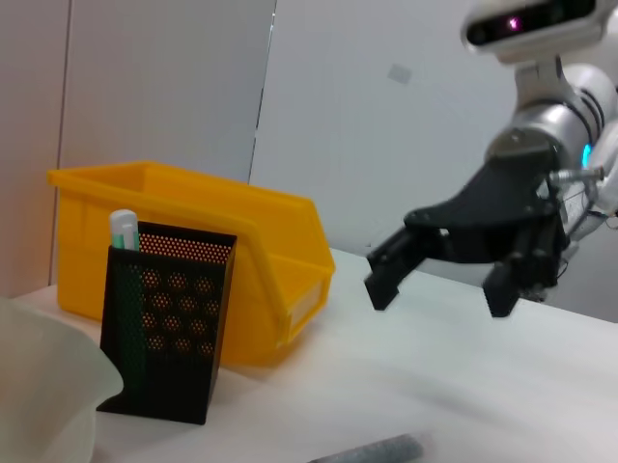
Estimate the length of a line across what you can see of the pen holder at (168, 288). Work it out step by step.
Real span ≈ 12.9 cm
Opposite edges: (148, 417), (175, 227)
Span in pixels = √((175 − 148)² + (417 − 227)²) = 192 px
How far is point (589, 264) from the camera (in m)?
2.431
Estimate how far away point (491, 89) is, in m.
0.792
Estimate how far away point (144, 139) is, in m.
0.641
